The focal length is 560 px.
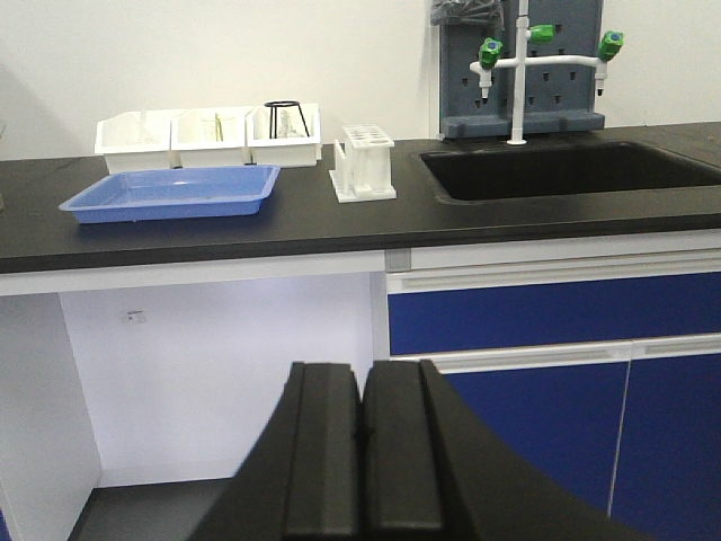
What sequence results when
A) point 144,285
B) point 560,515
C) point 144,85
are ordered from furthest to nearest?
point 144,85 → point 144,285 → point 560,515

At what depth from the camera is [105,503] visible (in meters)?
1.31

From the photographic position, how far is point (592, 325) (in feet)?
2.89

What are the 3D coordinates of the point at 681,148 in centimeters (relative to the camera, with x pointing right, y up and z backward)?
(70.4, 23.6, -123.3)

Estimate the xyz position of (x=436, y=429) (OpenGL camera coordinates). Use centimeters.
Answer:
(1.3, -2.9, -9.2)

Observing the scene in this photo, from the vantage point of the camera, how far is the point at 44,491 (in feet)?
3.60

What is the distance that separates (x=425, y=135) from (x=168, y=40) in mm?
684

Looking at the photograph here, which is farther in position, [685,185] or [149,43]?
[149,43]

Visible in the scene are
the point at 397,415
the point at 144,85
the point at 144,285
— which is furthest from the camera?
the point at 144,85

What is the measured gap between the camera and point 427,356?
2.876 feet

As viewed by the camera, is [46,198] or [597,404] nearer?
[597,404]

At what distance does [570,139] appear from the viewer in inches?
53.48

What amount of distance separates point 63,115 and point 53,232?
2.291ft

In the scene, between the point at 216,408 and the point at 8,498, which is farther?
the point at 216,408

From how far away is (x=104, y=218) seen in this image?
0.88 metres

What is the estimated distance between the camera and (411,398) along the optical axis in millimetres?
104

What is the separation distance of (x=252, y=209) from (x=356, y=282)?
40.0 cm

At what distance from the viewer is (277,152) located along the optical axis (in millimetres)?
1206

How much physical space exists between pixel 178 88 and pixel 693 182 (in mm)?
1181

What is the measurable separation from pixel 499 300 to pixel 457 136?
2.101 feet

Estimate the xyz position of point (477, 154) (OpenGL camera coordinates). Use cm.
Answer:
(27.1, 23.3, -129.4)

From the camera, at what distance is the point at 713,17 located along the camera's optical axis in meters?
1.43

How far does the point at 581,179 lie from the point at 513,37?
0.39m
